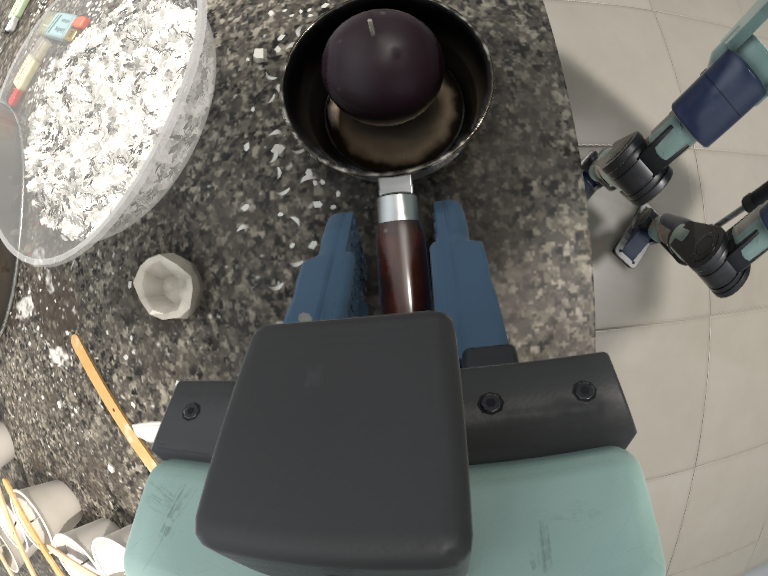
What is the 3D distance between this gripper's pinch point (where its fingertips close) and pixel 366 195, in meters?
0.030

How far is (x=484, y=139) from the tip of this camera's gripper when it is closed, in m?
0.061

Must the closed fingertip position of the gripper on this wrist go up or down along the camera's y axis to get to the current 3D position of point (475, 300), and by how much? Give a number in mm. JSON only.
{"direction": "down", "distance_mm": 24}

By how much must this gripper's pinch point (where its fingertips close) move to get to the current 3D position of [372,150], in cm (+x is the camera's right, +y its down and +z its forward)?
(-1.1, -4.1, 1.4)

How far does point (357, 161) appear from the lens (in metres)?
0.171

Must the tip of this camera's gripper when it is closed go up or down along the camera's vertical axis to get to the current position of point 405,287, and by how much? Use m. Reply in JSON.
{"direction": "down", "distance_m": 0.021}

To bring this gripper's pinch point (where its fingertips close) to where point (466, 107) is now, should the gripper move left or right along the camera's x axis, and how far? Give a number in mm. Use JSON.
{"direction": "right", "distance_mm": 31}

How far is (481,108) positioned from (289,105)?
0.248 feet

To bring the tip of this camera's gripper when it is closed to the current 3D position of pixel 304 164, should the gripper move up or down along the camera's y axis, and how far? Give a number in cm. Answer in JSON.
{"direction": "up", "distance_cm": 3.7}

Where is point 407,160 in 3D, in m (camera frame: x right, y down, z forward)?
(0.010, -0.056, 0.169)

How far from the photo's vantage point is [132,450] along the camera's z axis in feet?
0.660

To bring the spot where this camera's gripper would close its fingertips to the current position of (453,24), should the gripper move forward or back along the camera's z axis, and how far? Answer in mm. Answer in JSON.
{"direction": "back", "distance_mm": 20}

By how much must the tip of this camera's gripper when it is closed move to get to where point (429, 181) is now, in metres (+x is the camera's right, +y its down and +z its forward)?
(0.014, -0.026, 0.013)

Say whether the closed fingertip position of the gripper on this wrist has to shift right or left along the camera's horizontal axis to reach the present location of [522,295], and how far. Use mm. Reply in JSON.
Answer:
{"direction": "right", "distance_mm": 55}

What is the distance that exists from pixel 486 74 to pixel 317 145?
75 mm

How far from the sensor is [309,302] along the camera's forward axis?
0.365 ft

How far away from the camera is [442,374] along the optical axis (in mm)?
48

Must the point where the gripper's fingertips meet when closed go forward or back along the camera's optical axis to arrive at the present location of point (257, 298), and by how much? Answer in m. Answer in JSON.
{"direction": "forward", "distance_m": 0.027}

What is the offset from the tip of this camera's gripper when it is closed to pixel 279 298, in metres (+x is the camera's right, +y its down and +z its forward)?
(-0.055, 0.026, 0.025)

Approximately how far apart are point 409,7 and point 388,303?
0.124 metres
